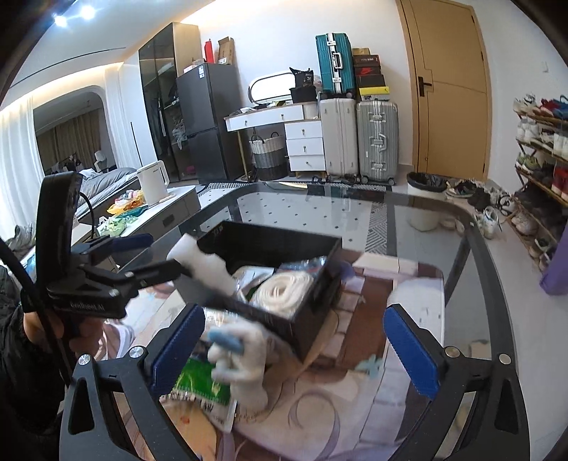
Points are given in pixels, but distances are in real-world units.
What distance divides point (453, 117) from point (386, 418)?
249.5 centimetres

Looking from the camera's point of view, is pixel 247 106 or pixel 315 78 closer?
pixel 315 78

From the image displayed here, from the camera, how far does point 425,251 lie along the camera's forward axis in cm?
32.9

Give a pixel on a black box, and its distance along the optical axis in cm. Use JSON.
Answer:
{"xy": [312, 330], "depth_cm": 19.9}

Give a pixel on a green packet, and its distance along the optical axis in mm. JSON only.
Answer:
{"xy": [202, 385], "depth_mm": 159}

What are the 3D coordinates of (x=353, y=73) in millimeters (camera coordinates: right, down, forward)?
(492, -1445, 1355)

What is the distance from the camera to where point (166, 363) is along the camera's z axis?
6.3 cm

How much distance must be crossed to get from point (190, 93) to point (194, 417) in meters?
2.685

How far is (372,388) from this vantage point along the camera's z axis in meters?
0.160

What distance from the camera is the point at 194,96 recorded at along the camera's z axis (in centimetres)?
178.2

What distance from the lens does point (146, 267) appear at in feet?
0.475

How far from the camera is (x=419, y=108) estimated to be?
1.588 m

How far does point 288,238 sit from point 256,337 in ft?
0.499

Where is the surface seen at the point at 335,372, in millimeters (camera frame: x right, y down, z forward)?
(39, 121, 181)

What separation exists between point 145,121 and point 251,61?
5.597 feet

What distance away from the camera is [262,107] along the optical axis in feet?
5.946

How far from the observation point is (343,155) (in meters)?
1.759

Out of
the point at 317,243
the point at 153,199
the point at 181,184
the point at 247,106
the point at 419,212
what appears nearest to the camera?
the point at 317,243
